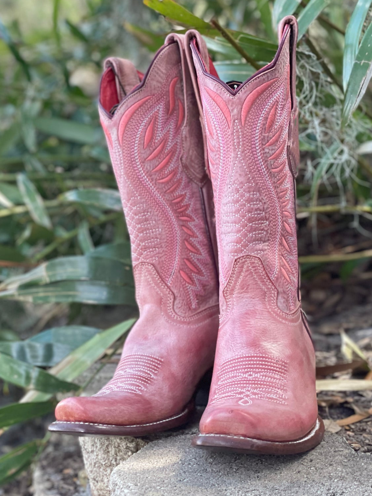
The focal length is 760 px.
Say which is nearer to the lens: the boot sole at pixel x=123, y=429 or the bamboo leaf at pixel x=82, y=358.
A) the boot sole
B) the bamboo leaf
Answer: A
Verify: the spot at pixel x=97, y=194 has smaller depth from the camera than the spot at pixel x=160, y=297.
A) No
B) Yes
Answer: A
How far is the pink cowboy boot at pixel x=258, y=263 from where the picture was taken?
A) 64 cm
B) 42 cm
Answer: A
does the boot pull strap at pixel x=193, y=76 exceed 31 cm in distance from the camera
A) Yes
B) No
Answer: A
What's the 3D distance the bamboo leaf at pixel x=82, y=358 to the pink cowboy boot at pixel x=258, y=263?
A) 16 cm
B) 25 cm
Answer: B
the camera and the spot at pixel x=356, y=410 less than 110 cm apart?
A) No
B) Yes
Answer: B
